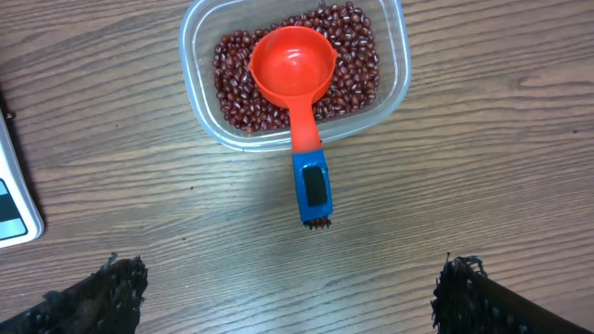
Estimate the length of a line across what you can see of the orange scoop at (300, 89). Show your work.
True size: about 5.3 cm
Opposite edges: (256, 82), (324, 94)
Apparent size = sqrt((324 - 256)^2 + (94 - 82)^2) = 69 px
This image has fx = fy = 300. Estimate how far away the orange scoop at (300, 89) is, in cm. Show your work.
Depth = focal length * true size / apparent size = 300 * 5.3 / 69 = 23.0 cm
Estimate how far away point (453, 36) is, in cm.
28.6
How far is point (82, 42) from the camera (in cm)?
27.0
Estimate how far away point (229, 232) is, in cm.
29.5
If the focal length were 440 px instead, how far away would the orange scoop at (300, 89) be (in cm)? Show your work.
Depth = focal length * true size / apparent size = 440 * 5.3 / 69 = 33.8 cm
